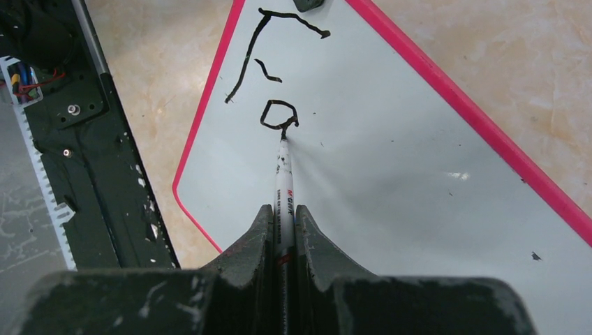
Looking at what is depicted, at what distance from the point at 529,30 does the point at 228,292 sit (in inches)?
17.20

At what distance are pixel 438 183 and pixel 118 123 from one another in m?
0.372

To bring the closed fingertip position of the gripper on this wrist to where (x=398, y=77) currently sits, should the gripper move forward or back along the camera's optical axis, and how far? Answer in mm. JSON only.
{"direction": "back", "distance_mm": 24}

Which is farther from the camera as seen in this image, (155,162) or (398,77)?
(155,162)

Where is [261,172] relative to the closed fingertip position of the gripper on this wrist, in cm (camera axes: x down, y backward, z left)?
(-1.8, -6.8, 2.1)

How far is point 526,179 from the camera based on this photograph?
4.60 inches

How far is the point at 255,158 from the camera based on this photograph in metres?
0.213

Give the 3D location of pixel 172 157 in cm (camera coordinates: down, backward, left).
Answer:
(-1.5, -36.4, 14.9)

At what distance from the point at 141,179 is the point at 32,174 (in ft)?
0.462

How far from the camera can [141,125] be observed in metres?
0.369

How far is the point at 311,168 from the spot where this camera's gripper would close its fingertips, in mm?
44

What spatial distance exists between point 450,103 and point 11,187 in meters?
0.491

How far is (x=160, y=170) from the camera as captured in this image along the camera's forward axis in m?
0.365

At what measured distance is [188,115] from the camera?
1.194 feet

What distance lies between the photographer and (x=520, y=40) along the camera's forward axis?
0.335 m

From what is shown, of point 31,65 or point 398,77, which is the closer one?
point 398,77

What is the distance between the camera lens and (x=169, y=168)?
14.32 inches

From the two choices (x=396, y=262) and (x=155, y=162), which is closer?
(x=396, y=262)

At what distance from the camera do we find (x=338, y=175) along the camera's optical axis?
17.5cm

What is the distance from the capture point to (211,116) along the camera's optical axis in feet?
0.717

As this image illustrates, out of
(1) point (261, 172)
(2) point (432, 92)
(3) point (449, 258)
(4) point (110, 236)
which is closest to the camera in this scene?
(2) point (432, 92)

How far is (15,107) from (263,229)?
0.452 meters

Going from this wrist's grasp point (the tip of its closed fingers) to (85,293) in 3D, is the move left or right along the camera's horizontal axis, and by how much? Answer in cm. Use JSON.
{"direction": "left", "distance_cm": 1.9}

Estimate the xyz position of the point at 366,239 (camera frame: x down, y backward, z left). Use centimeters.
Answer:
(4.4, -19.0, -4.4)

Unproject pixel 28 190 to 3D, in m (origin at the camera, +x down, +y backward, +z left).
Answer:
(0.026, -0.371, 0.334)

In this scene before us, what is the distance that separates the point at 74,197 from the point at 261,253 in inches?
15.19

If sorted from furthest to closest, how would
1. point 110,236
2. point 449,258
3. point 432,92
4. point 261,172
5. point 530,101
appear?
point 110,236 → point 530,101 → point 261,172 → point 449,258 → point 432,92
